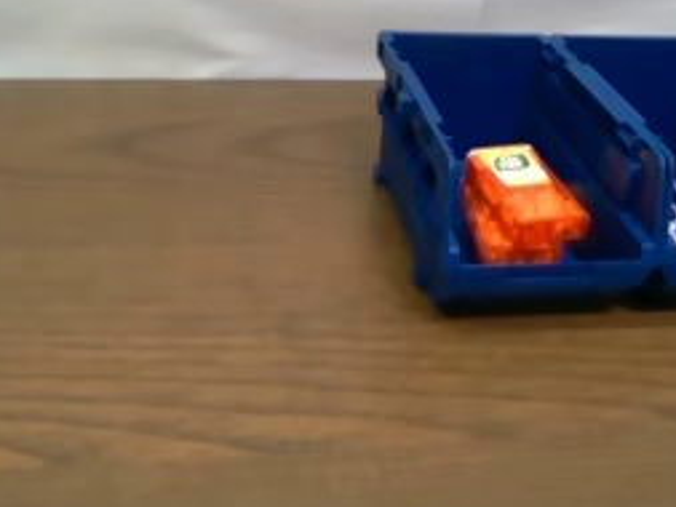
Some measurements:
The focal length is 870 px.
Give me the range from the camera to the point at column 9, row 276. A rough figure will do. Around 40 centimeters.
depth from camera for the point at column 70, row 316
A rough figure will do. Around 38 centimeters.
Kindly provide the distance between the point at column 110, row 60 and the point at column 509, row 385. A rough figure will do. Around 37 centimeters.
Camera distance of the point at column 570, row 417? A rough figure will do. Around 35 centimeters.
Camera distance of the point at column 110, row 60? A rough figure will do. Around 59 centimeters.
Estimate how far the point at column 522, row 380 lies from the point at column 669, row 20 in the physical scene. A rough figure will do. Around 38 centimeters.
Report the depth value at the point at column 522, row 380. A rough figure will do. Around 37 centimeters.
